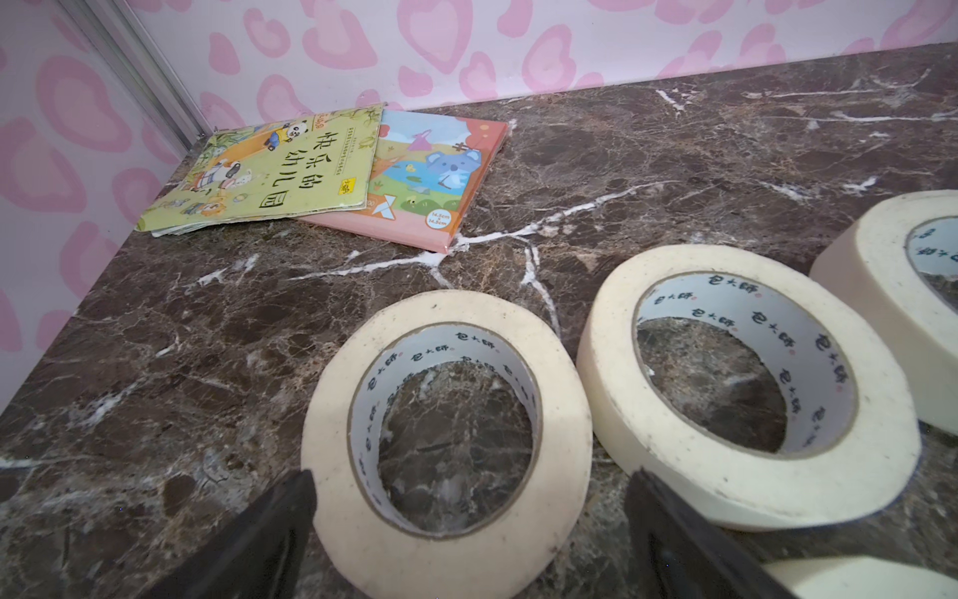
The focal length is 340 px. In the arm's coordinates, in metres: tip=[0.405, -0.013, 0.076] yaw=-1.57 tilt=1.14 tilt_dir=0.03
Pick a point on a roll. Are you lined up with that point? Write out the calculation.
Roll: pixel (397, 560)
Going straight down, the gripper lands at: (478, 519)
Offset right in the image ≈ -0.025 m
Offset up in the image ≈ -0.014 m
Image right, in the arm's axes = (cos(yaw), sin(yaw)) = (cos(-1.57), sin(-1.57)) = (0.001, -1.000)
Image up, in the arm's axes = (-sin(yaw), cos(yaw)) = (1.000, 0.001)
Move = offset right × image right + offset up × image up = -0.025 × (0.001, -1.000) + (-0.014) × (1.000, 0.001) = (-0.014, 0.025) m
New position = tip + move = (0.405, -0.013) + (-0.014, 0.025) = (0.391, 0.012) m
Distance to move = √((-0.014)² + 0.025²) = 0.029 m
Lined up (within 0.02 m)? 0.029 ≥ 0.02, so no
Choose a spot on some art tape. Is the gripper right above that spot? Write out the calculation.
Art tape: pixel (863, 577)
Going straight down, the gripper lands at: (478, 519)
Offset right in the image ≈ 0.117 m
Offset up in the image ≈ -0.018 m
Image right, in the arm's axes = (cos(yaw), sin(yaw)) = (cos(-1.57), sin(-1.57)) = (0.001, -1.000)
Image up, in the arm's axes = (-sin(yaw), cos(yaw)) = (1.000, 0.001)
Move = offset right × image right + offset up × image up = 0.117 × (0.001, -1.000) + (-0.018) × (1.000, 0.001) = (-0.018, -0.117) m
New position = tip + move = (0.405, -0.013) + (-0.018, -0.117) = (0.387, -0.130) m
Distance to move = √((-0.018)² + (-0.117)²) = 0.118 m
Lined up (within 0.02 m)? 0.118 ≥ 0.02, so no
